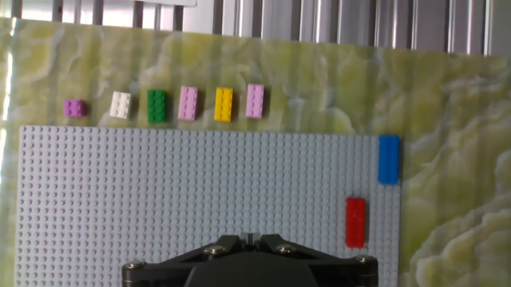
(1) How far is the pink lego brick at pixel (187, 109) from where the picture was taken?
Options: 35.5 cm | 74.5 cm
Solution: 35.5 cm
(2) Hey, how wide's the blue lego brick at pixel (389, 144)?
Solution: 1.9 cm.
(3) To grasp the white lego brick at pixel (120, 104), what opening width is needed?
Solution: 1.9 cm.
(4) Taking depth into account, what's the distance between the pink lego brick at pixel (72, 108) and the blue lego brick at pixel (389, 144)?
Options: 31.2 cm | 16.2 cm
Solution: 31.2 cm
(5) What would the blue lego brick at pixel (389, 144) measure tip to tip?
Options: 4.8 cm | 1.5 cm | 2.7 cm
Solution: 4.8 cm
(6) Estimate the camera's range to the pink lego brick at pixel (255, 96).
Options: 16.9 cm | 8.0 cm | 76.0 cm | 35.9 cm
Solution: 35.9 cm
